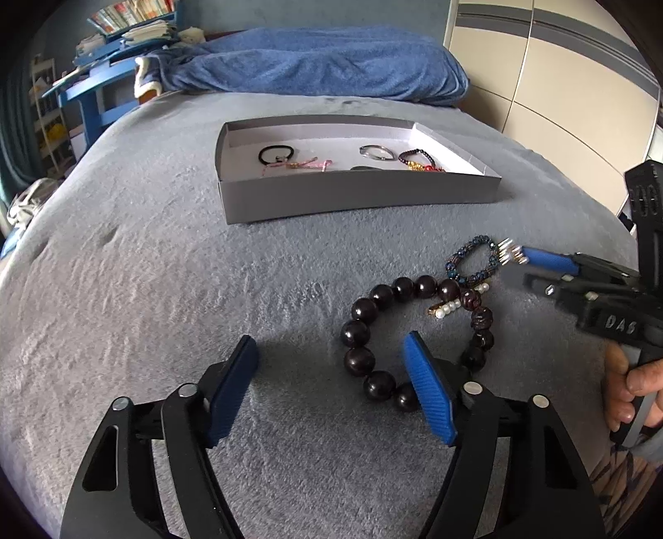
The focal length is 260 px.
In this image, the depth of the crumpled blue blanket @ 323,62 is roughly 72.2 cm.
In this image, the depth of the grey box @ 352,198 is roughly 19.1 cm.
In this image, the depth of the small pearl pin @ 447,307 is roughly 14.0 cm.
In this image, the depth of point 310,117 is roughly 29.7 cm.
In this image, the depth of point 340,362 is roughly 11.6 cm.
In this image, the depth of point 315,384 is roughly 10.6 cm.
